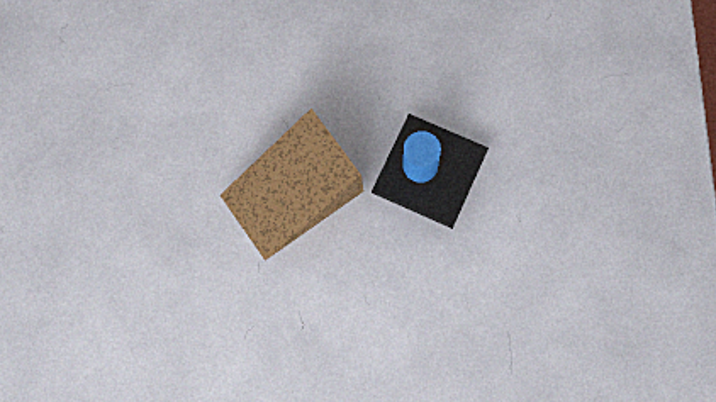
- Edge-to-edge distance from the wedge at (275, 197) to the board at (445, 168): 6 mm
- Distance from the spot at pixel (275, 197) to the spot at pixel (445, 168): 125 mm
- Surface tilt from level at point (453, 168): 0°
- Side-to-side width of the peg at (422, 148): 26 mm
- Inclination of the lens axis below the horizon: 76°
